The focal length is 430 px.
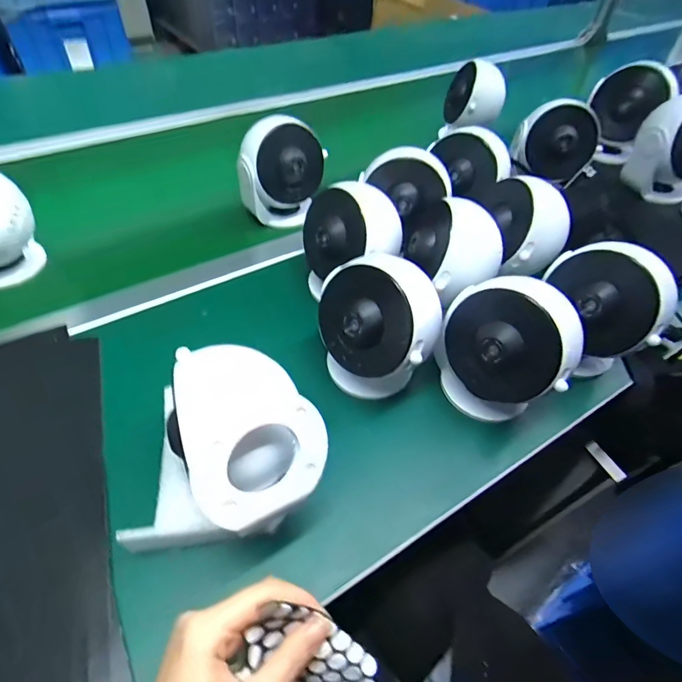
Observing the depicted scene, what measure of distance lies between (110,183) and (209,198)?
21.1 cm

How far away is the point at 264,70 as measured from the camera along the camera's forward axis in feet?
3.124

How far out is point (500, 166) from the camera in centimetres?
51.2

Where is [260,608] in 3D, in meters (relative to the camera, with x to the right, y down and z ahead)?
(-0.040, 0.134, 0.212)

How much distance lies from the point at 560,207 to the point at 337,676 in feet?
1.496

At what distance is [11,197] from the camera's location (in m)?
0.457

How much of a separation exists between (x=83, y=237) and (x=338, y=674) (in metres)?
1.045

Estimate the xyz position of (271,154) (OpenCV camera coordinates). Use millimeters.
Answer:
(-85, -227, 519)

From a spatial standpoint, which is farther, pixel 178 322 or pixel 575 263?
pixel 178 322

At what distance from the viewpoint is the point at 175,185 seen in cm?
98.7

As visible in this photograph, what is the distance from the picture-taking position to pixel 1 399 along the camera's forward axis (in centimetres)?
37.0

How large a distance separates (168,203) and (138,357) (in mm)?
690

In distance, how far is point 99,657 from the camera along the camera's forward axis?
266mm

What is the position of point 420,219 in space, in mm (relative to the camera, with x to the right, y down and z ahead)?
(89, -135, 472)

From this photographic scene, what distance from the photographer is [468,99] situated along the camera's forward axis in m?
0.699

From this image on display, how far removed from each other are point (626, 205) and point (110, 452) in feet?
2.392

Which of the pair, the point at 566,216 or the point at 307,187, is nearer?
the point at 566,216

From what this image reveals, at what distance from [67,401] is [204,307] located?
16.1cm

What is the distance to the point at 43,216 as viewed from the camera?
3.036 feet

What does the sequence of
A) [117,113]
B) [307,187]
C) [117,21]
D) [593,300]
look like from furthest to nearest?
[117,21] → [117,113] → [307,187] → [593,300]

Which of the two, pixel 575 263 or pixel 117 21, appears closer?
pixel 575 263

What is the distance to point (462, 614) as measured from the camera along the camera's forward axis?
44.3cm

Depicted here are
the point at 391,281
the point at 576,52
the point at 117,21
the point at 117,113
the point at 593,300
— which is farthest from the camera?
the point at 117,21
